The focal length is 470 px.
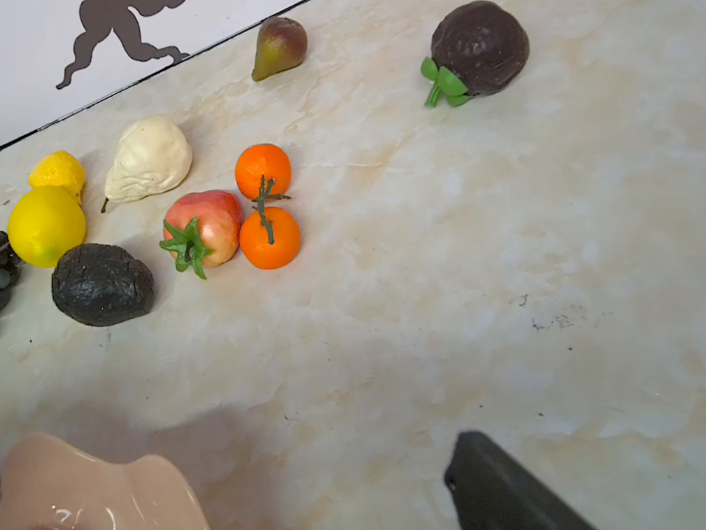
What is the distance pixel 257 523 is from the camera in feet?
0.858

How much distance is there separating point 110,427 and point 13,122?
20.50 inches

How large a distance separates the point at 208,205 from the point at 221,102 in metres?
0.190

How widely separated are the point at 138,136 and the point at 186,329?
166 mm

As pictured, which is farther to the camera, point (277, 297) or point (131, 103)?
point (131, 103)

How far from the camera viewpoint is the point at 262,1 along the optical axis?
54.8 centimetres

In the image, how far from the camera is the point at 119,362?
1.088 feet

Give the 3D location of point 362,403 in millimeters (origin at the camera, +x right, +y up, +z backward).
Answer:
(1, -69, -281)

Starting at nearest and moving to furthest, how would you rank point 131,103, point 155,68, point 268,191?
point 268,191, point 131,103, point 155,68

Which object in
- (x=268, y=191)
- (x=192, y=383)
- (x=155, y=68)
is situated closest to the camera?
(x=192, y=383)

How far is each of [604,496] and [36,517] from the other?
0.897 ft

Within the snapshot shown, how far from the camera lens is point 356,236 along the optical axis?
1.107 feet

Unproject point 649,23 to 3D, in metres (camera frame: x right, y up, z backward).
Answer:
(0.195, 0.158, -0.370)

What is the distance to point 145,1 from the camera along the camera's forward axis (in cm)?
51.3

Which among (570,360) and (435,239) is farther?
(435,239)

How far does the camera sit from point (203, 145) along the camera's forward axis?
43.6 centimetres

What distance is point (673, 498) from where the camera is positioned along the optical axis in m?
0.241

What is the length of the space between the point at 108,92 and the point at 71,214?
27.9 cm

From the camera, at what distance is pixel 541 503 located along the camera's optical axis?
0.287 ft

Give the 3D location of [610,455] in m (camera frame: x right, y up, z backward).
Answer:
(0.102, -0.072, -0.251)

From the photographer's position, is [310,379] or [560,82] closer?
[310,379]

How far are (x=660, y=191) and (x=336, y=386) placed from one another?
0.202m

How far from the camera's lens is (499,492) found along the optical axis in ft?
0.313
